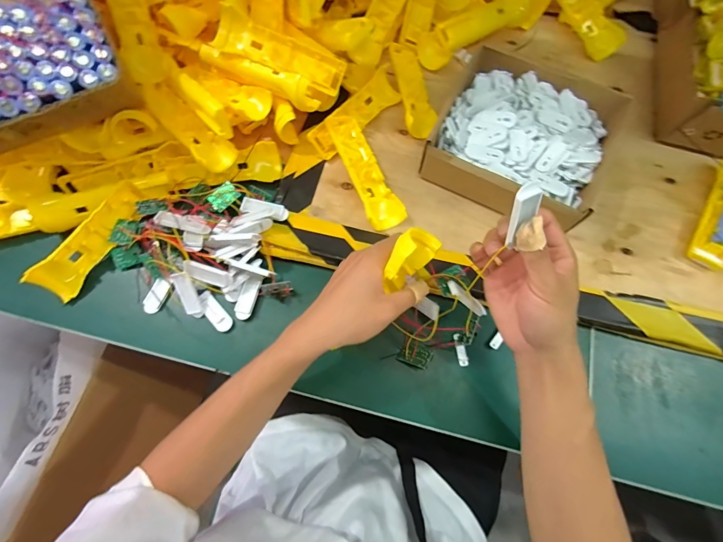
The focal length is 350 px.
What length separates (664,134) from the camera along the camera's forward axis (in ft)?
1.594

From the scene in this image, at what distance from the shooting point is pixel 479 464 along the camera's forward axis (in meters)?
0.565

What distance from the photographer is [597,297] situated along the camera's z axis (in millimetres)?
427

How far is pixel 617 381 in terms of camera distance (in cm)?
40.8

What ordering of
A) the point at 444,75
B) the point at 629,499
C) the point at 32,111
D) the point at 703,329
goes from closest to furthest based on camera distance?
the point at 32,111 → the point at 703,329 → the point at 444,75 → the point at 629,499

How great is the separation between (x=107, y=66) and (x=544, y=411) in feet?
1.777

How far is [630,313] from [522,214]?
0.269m

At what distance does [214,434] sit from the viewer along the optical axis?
12.60 inches

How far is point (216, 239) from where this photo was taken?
0.402m

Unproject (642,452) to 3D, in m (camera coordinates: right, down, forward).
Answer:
(0.303, 0.196, 0.378)

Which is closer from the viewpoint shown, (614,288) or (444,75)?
(614,288)

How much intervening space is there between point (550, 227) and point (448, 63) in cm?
38.0

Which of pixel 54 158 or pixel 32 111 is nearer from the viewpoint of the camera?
pixel 32 111

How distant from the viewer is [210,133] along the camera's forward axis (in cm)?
45.2

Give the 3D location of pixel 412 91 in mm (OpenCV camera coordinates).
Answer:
(74, -260, 506)

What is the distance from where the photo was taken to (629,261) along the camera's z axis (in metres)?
0.440

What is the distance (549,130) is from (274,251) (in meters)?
0.391

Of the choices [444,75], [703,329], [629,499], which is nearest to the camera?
[703,329]

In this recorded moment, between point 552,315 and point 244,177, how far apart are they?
39.8 centimetres

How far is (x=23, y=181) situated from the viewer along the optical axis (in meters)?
0.429

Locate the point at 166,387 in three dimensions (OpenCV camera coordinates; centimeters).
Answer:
(-39.2, 23.4, 70.6)

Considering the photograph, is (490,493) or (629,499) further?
(629,499)

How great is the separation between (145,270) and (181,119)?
0.198 metres
